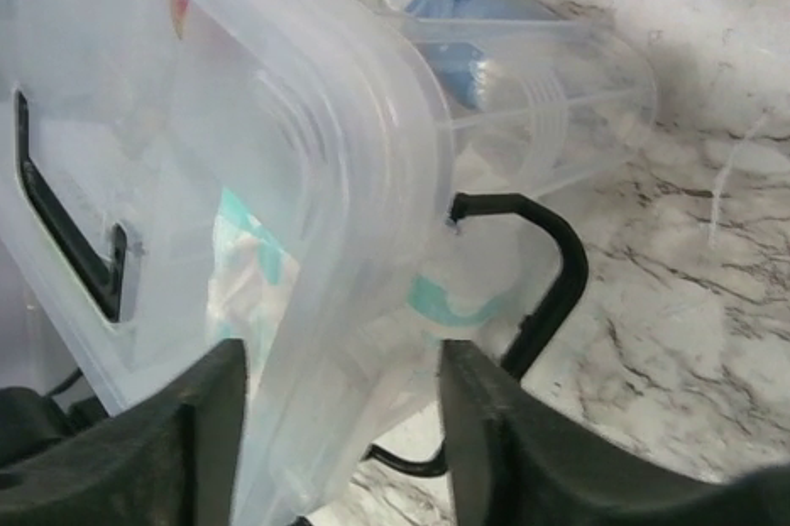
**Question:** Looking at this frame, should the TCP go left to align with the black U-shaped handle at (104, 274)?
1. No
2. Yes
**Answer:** 2.

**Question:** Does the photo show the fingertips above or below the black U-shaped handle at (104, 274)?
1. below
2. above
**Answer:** 1.

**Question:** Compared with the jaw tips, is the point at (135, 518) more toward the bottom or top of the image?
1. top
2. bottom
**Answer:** 2.

